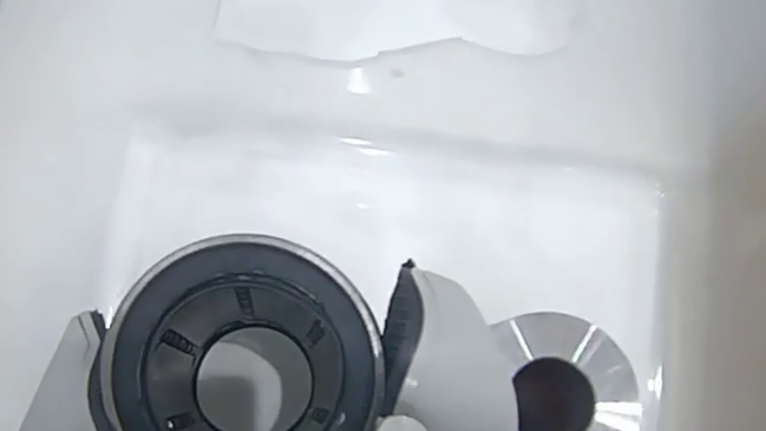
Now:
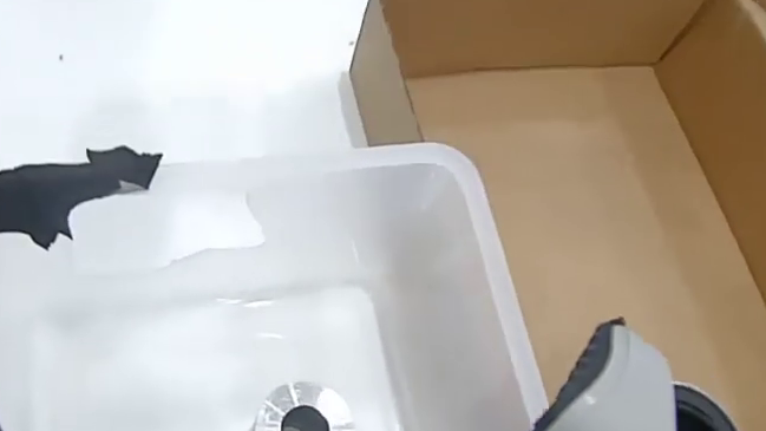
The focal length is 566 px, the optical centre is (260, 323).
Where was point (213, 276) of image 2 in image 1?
[429, 100]
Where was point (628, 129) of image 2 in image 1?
out of view
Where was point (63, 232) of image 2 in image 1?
out of view
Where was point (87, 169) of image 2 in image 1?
out of view
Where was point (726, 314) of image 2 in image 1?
out of view
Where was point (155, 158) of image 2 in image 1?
out of view
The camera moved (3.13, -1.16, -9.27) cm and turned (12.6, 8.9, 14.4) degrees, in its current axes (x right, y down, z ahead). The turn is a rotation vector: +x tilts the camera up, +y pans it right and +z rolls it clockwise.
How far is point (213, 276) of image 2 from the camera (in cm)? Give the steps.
In image 1: (429, 100)
Lens distortion: small
Corrected for the turn = (429, 100) rotated by (-12.6, -8.9, -14.4) degrees = (290, 216)
Shift in x = 290 - 213 = 77 px
Pixels from centre = 290 - 260 = 30 px
Depth = (focal length * move right - pixels from centre * move ahead) / shift = (566 * 3.13 - 30 * (-9.27)) / 77 = (1771.58 - (-278.1)) / 77 = 2049.68 / 77 = 26.6 cm
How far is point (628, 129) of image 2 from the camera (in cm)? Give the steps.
In image 1: out of view, so can't triangulate
Depth by eye ~ 32.6 cm
